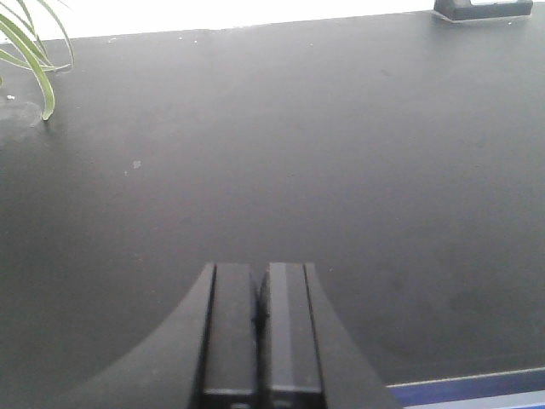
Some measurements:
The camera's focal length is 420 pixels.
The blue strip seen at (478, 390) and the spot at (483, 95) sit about 40 cm from each other.
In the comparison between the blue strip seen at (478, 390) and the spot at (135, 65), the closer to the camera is the blue strip seen at (478, 390).
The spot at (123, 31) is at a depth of 80 cm.
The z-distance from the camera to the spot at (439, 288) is 29 cm.
